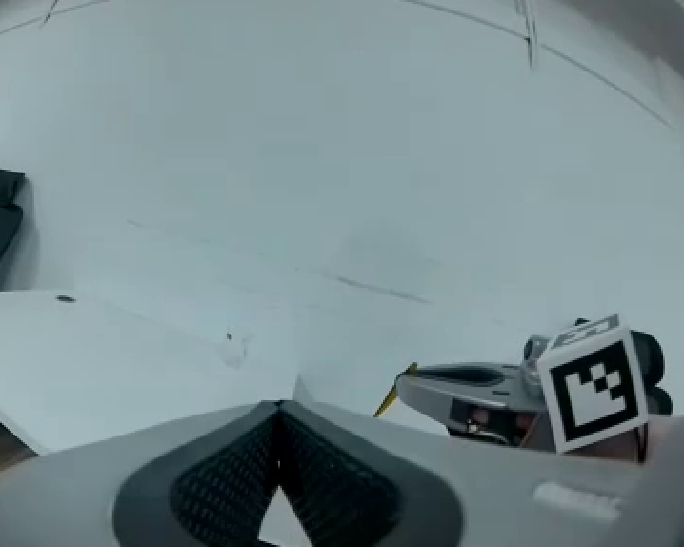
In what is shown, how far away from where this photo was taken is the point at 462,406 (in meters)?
0.218

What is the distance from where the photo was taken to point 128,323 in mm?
721

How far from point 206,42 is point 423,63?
0.807 metres

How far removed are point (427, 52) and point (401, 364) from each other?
1.052 metres

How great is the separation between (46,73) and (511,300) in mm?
2266

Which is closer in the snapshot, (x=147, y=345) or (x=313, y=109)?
(x=147, y=345)

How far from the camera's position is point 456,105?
0.867 metres

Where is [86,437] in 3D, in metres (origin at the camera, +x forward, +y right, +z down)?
(0.270, -0.338, 0.235)

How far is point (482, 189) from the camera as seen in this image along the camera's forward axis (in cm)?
86.9

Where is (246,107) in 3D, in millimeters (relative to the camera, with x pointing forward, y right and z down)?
(833, -300, -556)

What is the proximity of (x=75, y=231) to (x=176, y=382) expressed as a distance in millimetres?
812

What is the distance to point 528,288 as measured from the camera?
0.877m

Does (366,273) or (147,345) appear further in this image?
(366,273)

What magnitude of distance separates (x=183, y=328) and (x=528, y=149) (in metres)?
1.291

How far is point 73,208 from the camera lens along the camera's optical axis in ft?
2.619

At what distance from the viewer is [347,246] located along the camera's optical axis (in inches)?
33.35

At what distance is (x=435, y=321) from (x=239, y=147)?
0.815 m

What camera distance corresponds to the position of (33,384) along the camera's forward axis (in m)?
0.291

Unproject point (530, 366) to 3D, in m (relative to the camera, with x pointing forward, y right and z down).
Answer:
(0.215, 0.154, 0.075)

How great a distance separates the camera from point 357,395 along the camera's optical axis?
849 millimetres
